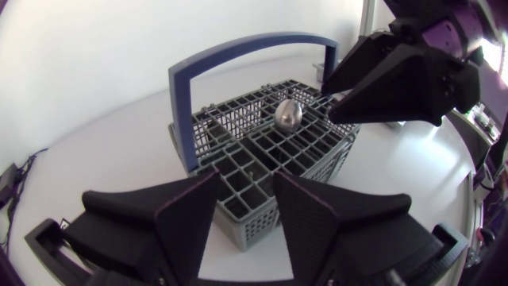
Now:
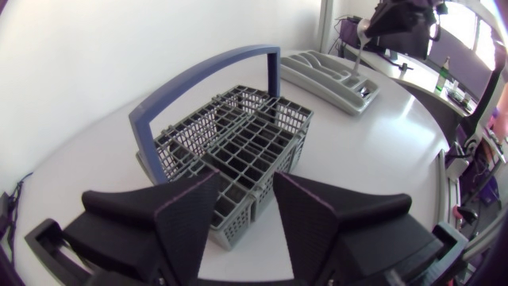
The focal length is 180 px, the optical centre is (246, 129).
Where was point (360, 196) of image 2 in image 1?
on the gripper
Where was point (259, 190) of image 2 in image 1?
hidden
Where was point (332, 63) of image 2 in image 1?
hidden
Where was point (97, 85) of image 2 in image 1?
[131, 65]
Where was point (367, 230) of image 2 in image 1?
on the gripper
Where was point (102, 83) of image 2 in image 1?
[137, 64]
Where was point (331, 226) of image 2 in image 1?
on the gripper
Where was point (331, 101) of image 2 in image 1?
hidden
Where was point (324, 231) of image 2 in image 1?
on the gripper
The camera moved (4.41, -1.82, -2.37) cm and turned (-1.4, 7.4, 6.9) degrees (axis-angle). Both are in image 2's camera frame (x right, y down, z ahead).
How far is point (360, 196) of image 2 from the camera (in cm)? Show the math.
In image 1: it moves with the camera, so can't triangulate
Depth by eye ~ 5.1 cm
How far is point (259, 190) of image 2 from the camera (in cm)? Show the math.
In image 1: hidden, so can't triangulate
Depth by eye ~ 18.4 cm
